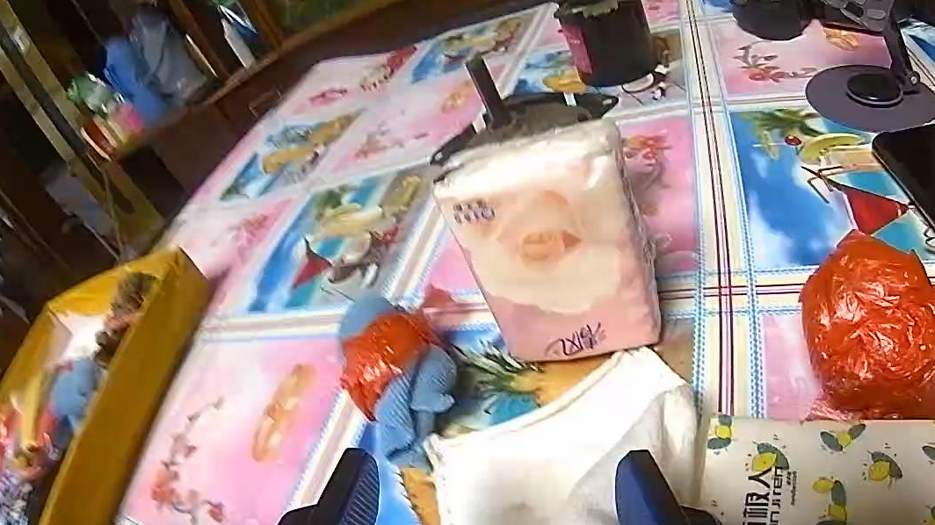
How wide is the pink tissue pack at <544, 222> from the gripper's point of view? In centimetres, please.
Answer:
Around 6 centimetres.
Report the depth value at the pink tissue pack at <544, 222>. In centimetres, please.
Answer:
Around 15 centimetres.
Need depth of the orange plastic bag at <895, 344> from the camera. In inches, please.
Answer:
Around 5 inches.
